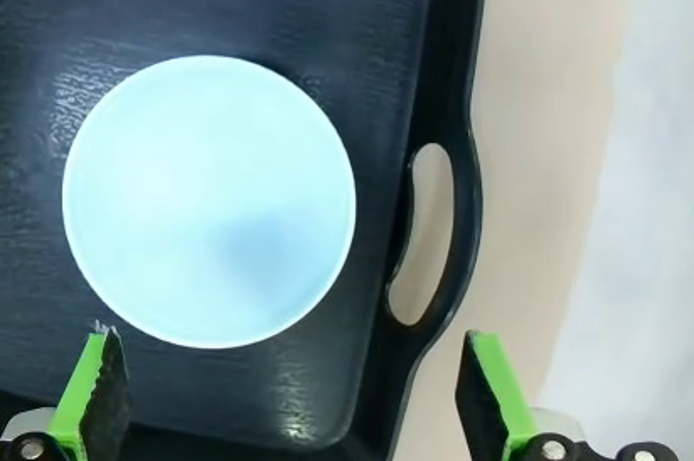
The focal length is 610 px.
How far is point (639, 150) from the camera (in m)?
1.183
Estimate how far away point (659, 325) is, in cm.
123.9
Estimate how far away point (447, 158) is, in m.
0.279
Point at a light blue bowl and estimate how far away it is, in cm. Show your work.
Location: (208, 194)
Edge pixels: (63, 201), (354, 201)
Span in pixels = 354 - 63 = 291 px
True span ≈ 11.2 cm
Distance = focal length * true span / span in pixels = 610 * 11.2 / 291 = 23.5 cm
